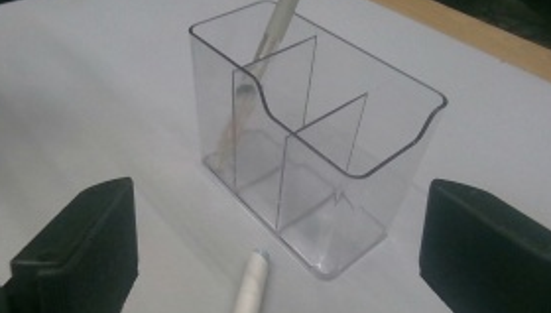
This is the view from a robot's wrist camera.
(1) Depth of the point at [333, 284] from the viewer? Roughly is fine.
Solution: It's roughly 24cm from the lens.
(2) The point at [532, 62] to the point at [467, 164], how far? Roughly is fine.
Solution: 21cm or so.
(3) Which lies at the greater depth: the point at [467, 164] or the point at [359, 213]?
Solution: Looks like the point at [467, 164].
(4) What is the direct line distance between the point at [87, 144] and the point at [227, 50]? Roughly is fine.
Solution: About 13cm, straight-line.
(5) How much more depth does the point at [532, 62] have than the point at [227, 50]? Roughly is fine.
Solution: Around 21cm deeper.
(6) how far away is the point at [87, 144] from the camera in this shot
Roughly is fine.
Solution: About 31cm.
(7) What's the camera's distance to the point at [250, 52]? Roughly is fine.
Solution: Its depth is about 27cm.
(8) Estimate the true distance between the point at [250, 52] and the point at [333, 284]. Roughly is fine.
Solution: Around 15cm, point to point.
